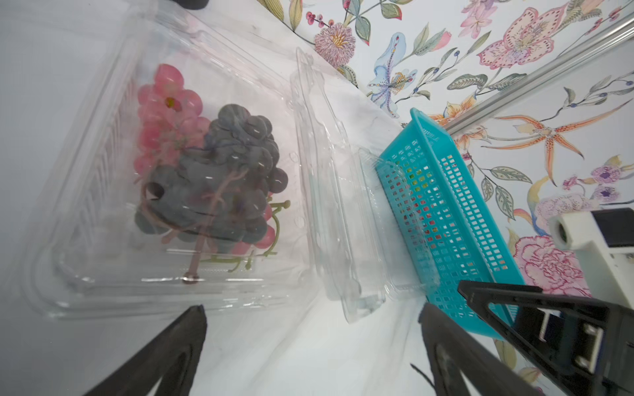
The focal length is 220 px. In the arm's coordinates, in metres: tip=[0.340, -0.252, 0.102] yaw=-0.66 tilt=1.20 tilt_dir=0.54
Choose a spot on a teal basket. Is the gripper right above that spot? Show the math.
Teal basket: at (439, 207)
Where the gripper would land: (224, 330)
Offset right in the picture: about 0.251 m
Offset up in the picture: about 0.150 m
Picture right, in the arm's axes = (cos(yaw), sin(yaw)) = (cos(-0.66), sin(-0.66)) = (0.790, -0.613)
Picture up, in the arm's axes = (-sin(yaw), cos(yaw)) = (0.613, 0.790)
Move = offset right * picture right + offset up * picture up = 0.251 * (0.790, -0.613) + 0.150 * (0.613, 0.790) = (0.290, -0.035) m
New position = tip + move = (0.340, -0.252) + (0.290, -0.035) = (0.630, -0.287) m
Length of the move = sqrt(0.290^2 + (-0.035)^2) = 0.292 m
Lined up (within 0.02 m)? 0.292 >= 0.02, so no
